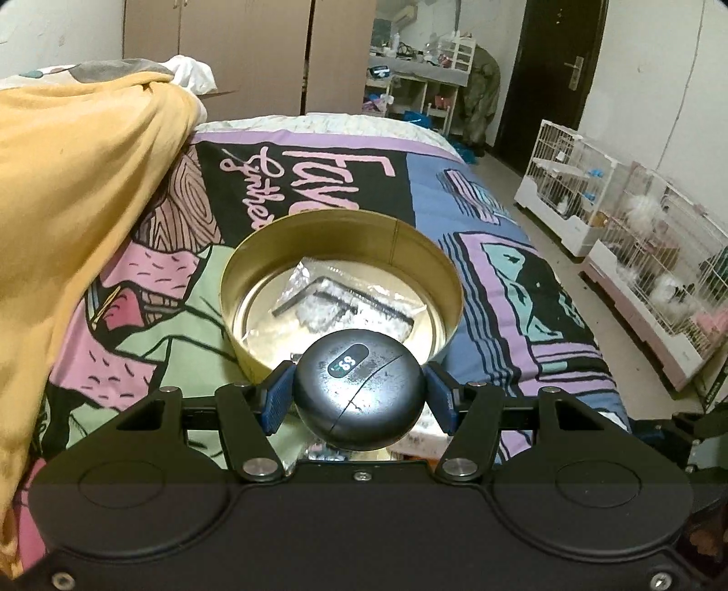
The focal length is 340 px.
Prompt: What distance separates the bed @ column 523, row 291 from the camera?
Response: approximately 501 mm

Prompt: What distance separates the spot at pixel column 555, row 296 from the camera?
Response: approximately 518 mm

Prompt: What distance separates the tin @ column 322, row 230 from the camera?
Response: approximately 480 mm

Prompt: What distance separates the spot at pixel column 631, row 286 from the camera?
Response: approximately 1203 mm

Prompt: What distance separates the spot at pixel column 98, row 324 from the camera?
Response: approximately 350 mm

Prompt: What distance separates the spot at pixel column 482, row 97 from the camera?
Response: approximately 2604 mm

